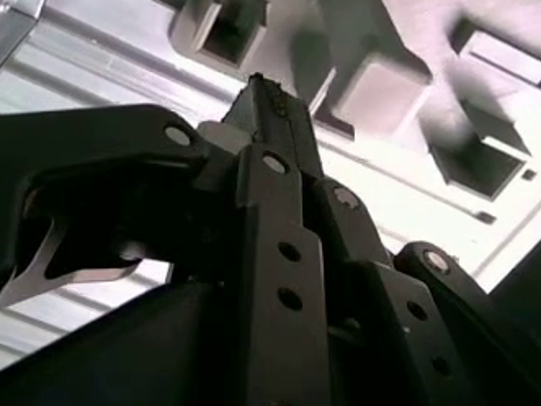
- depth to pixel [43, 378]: 0.067 meters
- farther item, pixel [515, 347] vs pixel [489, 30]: Pixel [489, 30]
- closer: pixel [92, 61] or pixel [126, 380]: Pixel [126, 380]
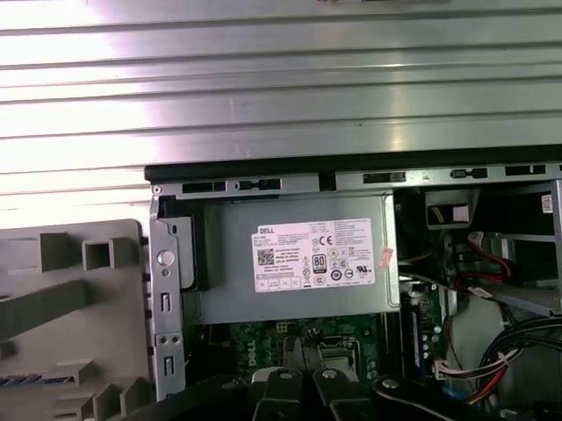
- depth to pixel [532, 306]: 0.249 meters
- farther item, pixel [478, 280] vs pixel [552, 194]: Pixel [478, 280]
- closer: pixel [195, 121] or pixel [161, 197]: Pixel [161, 197]
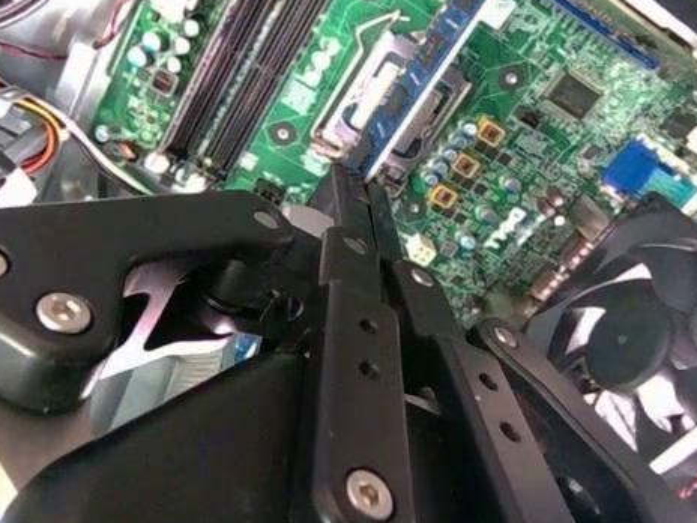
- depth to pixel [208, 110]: 0.264 meters
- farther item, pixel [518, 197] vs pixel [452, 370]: Pixel [518, 197]
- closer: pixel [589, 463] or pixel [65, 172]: Pixel [589, 463]
